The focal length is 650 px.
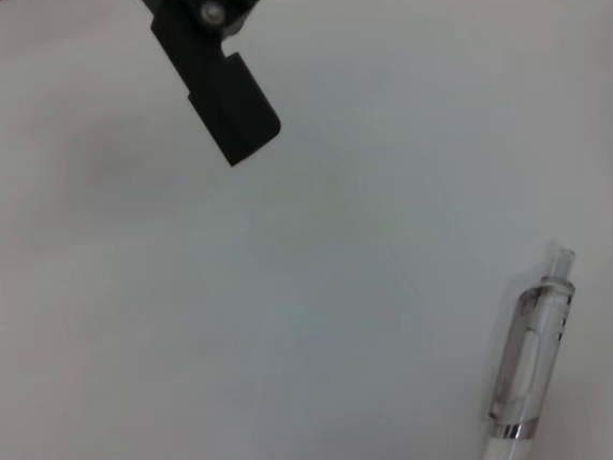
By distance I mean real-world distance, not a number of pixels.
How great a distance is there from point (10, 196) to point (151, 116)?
0.057 metres

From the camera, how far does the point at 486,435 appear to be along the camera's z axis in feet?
0.625

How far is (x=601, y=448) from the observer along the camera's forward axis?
0.191 metres

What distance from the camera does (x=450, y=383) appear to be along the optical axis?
0.657ft

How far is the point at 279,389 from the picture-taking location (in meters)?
0.203

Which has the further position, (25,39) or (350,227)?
(25,39)

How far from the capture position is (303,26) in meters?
0.256

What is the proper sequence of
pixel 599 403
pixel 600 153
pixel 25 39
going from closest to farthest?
pixel 599 403, pixel 600 153, pixel 25 39

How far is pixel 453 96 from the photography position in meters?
0.240

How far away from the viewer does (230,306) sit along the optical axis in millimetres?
214

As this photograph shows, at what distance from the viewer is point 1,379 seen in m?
0.210

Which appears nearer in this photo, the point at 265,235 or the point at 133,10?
the point at 265,235

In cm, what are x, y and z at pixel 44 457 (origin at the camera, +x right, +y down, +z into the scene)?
(-7.9, 6.9, 20.0)

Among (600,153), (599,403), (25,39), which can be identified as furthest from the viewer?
(25,39)

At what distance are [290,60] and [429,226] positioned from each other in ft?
0.280

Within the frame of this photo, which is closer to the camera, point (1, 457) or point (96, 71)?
point (1, 457)

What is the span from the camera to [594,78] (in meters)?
0.240

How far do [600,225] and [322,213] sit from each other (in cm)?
9.3

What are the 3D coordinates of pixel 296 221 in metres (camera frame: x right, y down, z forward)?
(-0.003, -0.003, 0.225)

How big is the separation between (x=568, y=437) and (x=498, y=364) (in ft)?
0.092

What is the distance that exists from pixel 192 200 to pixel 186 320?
0.043 meters

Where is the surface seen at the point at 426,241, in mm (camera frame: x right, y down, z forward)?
(41, 4, 219)

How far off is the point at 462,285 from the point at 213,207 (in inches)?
3.51
